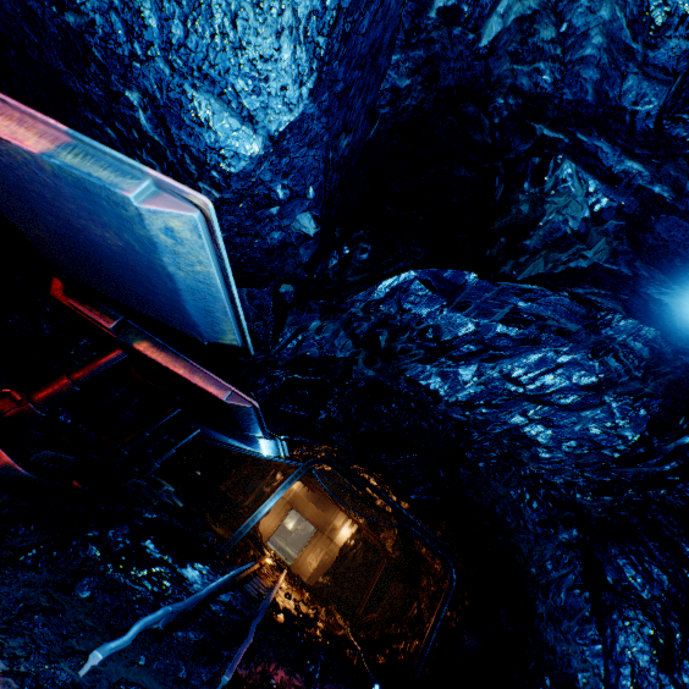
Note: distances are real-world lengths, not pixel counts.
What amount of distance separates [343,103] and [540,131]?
1.71 meters

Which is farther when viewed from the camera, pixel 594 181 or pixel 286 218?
pixel 594 181

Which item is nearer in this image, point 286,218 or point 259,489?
point 286,218

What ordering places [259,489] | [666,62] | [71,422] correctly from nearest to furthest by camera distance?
[666,62]
[71,422]
[259,489]

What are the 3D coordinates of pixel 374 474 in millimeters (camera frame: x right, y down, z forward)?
(765, 3193, 9711)

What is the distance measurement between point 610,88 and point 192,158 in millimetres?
2435

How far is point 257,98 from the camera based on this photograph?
173 cm

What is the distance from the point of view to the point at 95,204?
2180 mm

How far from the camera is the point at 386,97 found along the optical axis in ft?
8.53

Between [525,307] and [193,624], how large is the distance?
17.0 ft

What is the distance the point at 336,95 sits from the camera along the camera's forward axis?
1.86 m

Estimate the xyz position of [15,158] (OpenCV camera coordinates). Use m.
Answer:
(-1.75, -1.00, 2.16)

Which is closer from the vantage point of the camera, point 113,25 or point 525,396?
point 113,25

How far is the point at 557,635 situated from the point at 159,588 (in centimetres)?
619

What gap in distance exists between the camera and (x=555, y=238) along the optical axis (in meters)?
3.21

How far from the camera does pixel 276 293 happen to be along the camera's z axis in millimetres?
3590

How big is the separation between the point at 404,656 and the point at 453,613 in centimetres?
170

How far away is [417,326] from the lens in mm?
3699

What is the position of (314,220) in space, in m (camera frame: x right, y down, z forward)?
(-0.19, -0.81, 2.55)

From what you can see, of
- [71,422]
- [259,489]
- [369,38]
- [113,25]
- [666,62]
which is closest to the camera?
[113,25]

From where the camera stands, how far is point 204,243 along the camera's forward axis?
220cm

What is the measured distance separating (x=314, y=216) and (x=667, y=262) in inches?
104

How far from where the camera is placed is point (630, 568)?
17.1 ft
